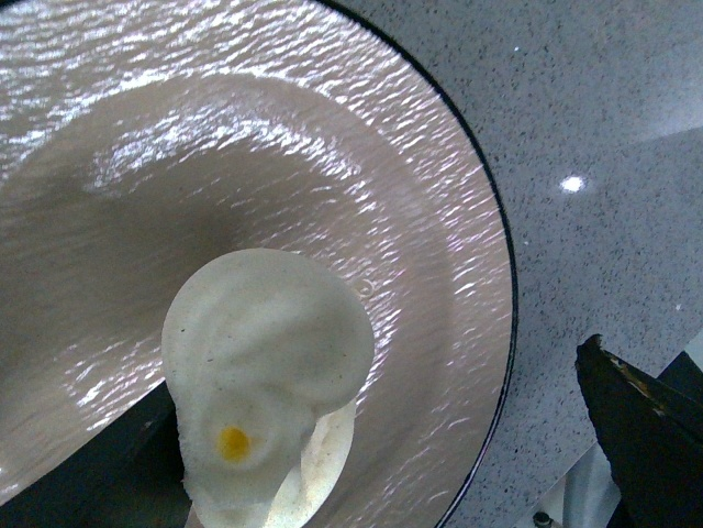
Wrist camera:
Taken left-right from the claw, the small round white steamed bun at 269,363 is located 1in left.
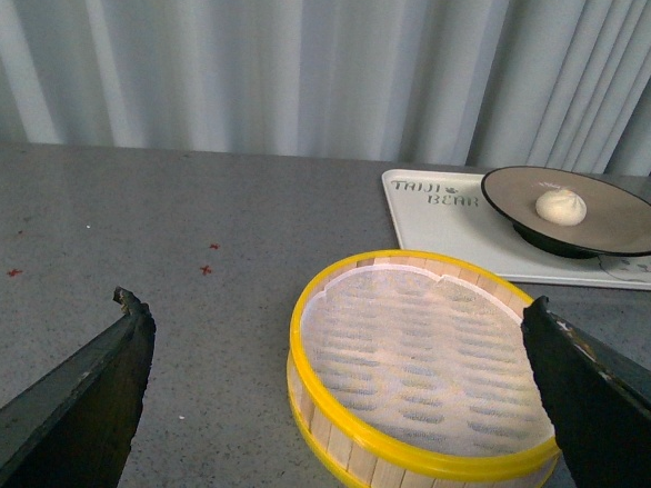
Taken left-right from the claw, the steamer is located 4in right.
